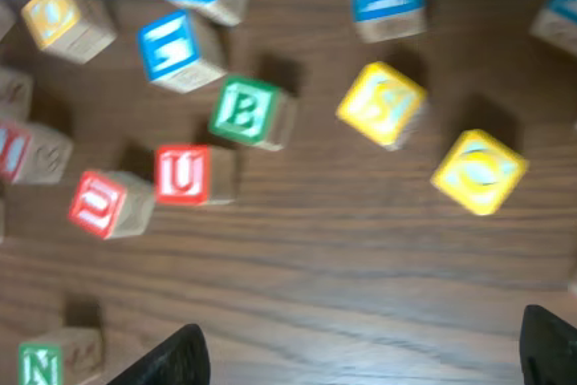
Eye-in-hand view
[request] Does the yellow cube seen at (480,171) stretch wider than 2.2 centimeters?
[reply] Yes
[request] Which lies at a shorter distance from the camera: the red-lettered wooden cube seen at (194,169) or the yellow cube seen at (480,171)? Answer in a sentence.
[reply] In the depth comparison of the red-lettered wooden cube seen at (194,169) and the yellow cube seen at (480,171), the closer one is the yellow cube.
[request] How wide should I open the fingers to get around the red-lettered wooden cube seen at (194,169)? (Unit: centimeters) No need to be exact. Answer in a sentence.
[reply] The span of the red-lettered wooden cube seen at (194,169) from edge to edge is 4 centimeters.
